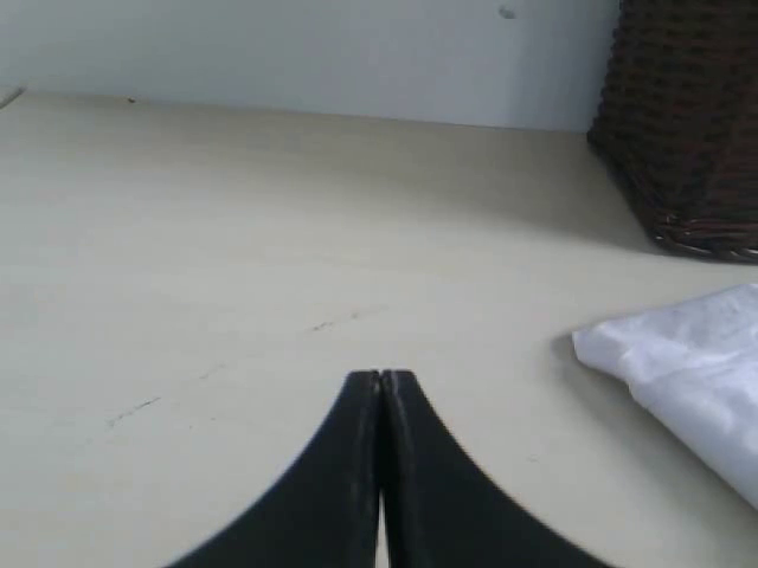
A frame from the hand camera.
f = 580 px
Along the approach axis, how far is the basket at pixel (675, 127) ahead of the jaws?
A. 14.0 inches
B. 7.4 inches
A
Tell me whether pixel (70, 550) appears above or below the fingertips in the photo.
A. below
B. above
A
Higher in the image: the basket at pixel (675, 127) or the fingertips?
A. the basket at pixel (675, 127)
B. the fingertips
A
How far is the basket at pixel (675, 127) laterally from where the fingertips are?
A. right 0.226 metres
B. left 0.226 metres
A
